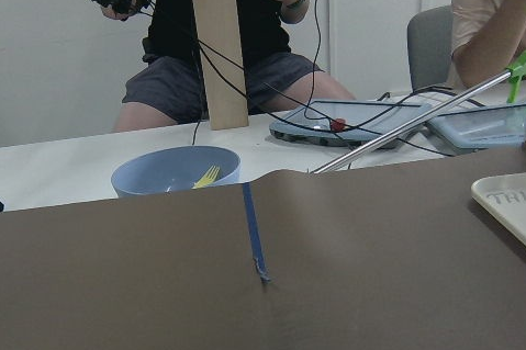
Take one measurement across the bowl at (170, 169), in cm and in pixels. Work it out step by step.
True size ≈ 19.4 cm
Edges: (111, 177), (239, 160)
Apparent size = √((239 - 111)² + (177 - 160)²) = 129 px
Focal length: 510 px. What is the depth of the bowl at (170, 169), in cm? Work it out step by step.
Depth = focal length · true size / apparent size = 510 · 19.4 / 129 = 76.7 cm
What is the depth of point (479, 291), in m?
0.418
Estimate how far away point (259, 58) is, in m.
1.452
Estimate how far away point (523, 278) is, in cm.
42.7
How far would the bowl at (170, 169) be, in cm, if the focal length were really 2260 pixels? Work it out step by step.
Depth = focal length · true size / apparent size = 2260 · 19.4 / 129 = 339.9 cm
